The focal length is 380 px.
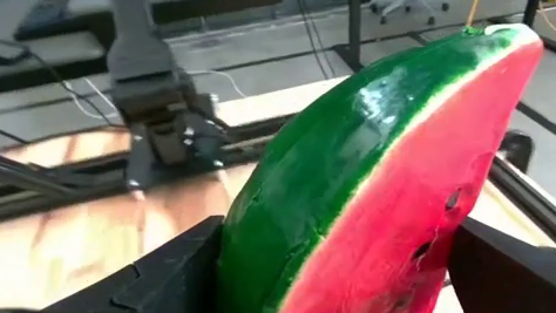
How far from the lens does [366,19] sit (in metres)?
3.388

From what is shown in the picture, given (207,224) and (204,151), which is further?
(204,151)

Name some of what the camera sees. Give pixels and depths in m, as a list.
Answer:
- green rind (259, 246): 0.074 m
- watermelon slice (388, 188): 0.069 m

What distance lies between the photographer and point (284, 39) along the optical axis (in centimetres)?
327.8

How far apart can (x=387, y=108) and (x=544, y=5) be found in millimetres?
4248

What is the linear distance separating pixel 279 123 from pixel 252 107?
0.303ft

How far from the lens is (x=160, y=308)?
0.223 ft

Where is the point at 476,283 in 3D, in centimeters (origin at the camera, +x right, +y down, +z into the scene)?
(4.6, 2.9, 8.4)

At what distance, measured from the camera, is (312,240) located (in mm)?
66

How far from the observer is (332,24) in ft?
11.300

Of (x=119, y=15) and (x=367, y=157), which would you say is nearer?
(x=367, y=157)

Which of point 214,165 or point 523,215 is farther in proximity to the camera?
point 214,165

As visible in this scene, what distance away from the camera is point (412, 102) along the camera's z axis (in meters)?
0.068

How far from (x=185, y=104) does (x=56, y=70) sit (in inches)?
17.33

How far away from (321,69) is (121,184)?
2.406 meters

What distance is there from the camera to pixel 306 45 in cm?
313.3

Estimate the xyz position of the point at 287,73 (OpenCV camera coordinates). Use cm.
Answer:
(7.8, -60.1, 275.5)

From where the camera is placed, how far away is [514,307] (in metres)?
0.071
